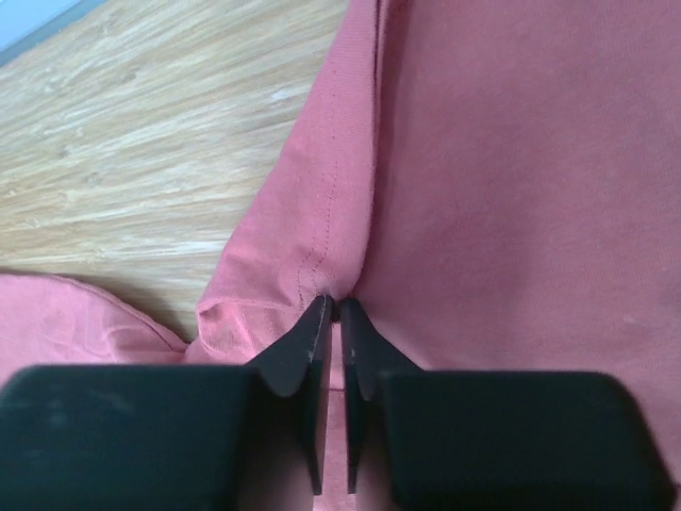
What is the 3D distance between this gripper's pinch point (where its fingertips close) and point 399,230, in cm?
3.6

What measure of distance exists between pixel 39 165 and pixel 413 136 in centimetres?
21.7

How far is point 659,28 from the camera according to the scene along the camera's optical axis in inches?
3.68

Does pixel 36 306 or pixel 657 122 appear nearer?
pixel 657 122

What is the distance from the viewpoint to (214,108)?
0.16m

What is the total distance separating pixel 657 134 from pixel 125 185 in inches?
8.12

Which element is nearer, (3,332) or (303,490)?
(303,490)

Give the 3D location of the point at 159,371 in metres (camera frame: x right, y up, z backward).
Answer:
(-0.015, -0.010, -0.035)

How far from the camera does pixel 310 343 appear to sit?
0.10m

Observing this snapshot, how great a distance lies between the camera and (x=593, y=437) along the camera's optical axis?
0.03 metres

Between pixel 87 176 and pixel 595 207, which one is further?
pixel 87 176

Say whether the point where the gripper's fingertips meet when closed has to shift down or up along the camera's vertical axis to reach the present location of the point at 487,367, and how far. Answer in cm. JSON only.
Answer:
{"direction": "down", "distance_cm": 2.0}

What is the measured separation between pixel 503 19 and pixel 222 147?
107 mm

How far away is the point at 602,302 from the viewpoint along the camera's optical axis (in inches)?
4.61

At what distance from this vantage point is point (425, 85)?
12.2cm

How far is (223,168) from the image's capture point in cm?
16.6

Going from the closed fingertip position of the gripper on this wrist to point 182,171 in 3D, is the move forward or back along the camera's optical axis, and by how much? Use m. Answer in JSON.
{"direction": "forward", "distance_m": 0.028}

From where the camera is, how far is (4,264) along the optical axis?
0.28 m

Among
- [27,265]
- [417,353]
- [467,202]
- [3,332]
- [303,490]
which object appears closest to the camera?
[303,490]

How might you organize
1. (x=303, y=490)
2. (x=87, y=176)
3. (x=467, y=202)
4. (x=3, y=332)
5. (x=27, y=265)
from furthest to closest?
(x=3, y=332) → (x=27, y=265) → (x=87, y=176) → (x=467, y=202) → (x=303, y=490)

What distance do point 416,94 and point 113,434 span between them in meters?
0.12

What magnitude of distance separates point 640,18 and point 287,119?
0.10m

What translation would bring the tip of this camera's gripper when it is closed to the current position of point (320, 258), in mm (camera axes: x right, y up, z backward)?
(-5, 17, -3)

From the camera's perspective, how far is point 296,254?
158 millimetres

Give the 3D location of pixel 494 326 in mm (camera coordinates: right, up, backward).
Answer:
(49, -23, -134)

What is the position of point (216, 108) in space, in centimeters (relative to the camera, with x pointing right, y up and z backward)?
(-4.8, 5.7, -16.0)

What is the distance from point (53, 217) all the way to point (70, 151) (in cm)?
4.8
